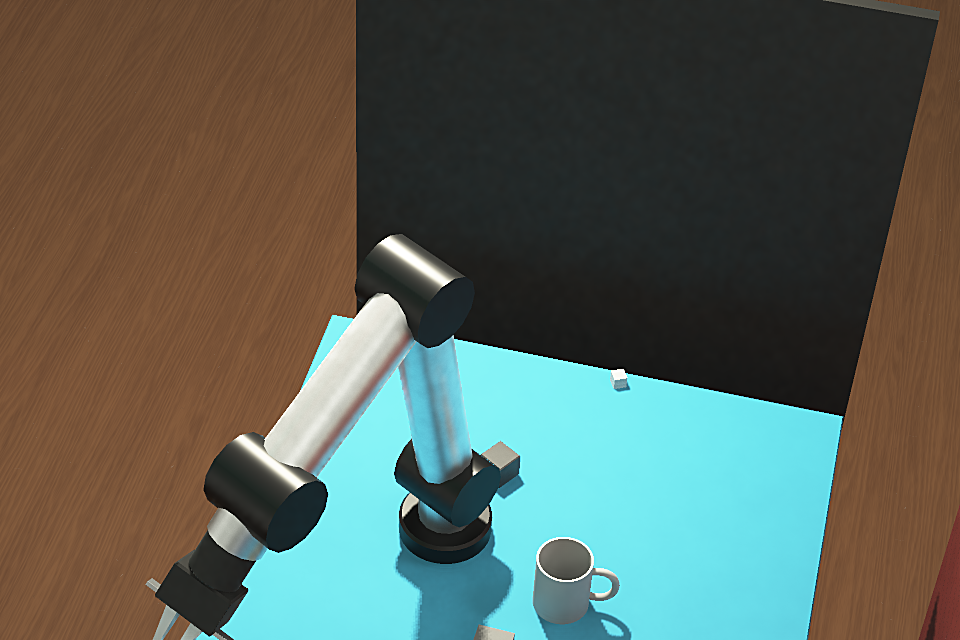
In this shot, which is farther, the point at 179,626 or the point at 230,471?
the point at 179,626

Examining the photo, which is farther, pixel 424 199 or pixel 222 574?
pixel 424 199

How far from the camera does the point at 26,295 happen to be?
4.354m

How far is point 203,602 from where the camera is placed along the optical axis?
7.813 ft

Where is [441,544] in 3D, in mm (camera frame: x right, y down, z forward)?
(-51, 296, 2771)

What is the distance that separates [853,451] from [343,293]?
1.098m

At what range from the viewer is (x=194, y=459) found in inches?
159.47

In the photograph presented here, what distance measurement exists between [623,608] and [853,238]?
2.141 ft

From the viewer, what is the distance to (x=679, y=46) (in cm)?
284.7

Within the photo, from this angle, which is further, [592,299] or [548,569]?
[592,299]

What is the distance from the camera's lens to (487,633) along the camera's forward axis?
264.9 cm

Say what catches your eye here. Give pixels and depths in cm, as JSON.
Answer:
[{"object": "block", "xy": [618, 378], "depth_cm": 302.4}]

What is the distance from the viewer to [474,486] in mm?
2715

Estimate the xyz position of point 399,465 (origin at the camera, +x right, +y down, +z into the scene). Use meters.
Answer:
(-0.105, 0.190, 2.742)

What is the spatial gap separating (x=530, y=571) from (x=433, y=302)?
54.4 centimetres

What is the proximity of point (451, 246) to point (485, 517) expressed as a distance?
1.789 feet

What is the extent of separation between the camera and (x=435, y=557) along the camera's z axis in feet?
9.119

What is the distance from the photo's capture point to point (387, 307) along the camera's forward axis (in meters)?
2.407
